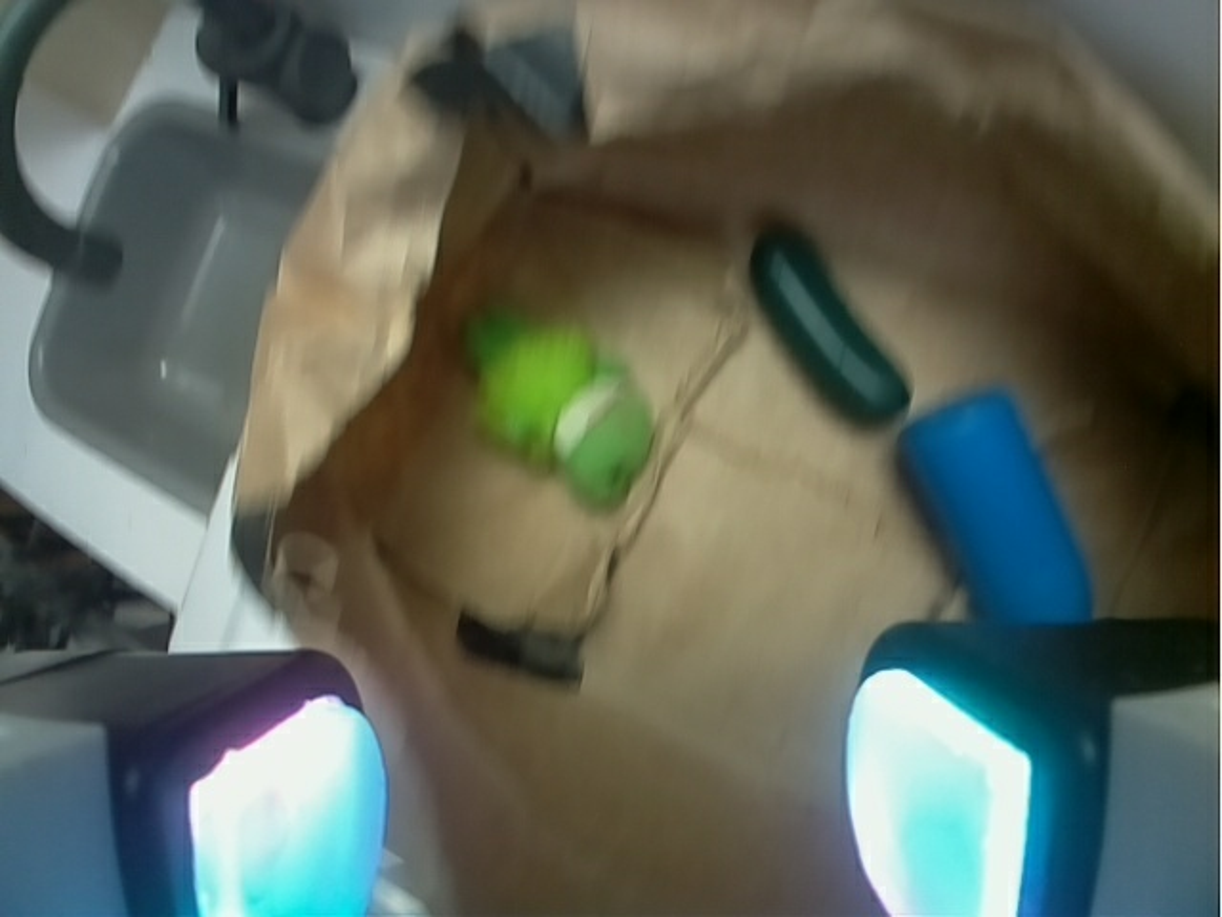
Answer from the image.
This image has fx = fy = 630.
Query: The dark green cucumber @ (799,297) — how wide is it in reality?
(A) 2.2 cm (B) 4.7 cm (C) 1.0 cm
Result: A
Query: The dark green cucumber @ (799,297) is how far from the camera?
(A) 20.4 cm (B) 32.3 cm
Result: A
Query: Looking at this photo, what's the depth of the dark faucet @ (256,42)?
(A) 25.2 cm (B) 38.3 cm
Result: A
